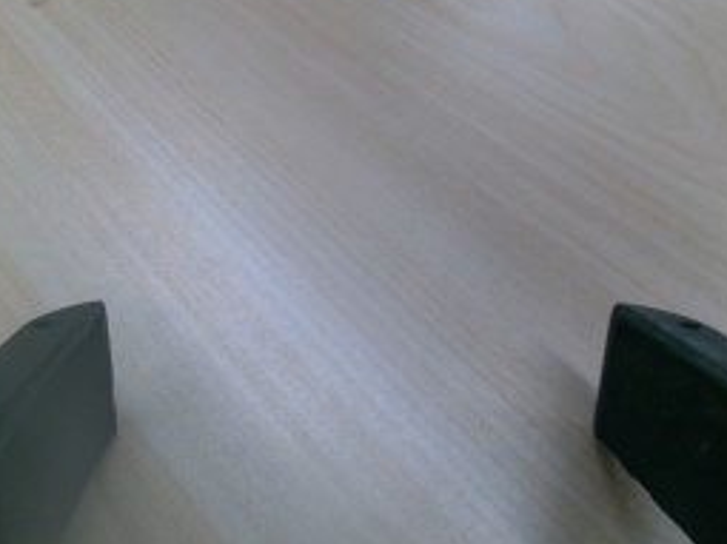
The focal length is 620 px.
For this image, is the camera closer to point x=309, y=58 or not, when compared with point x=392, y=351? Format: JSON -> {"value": false}
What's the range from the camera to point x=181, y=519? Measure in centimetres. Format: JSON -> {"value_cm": 9.3}
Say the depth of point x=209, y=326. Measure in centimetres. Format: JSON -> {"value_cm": 11.0}
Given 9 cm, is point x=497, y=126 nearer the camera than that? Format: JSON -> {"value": false}
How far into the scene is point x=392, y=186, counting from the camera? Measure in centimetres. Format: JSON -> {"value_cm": 13.0}
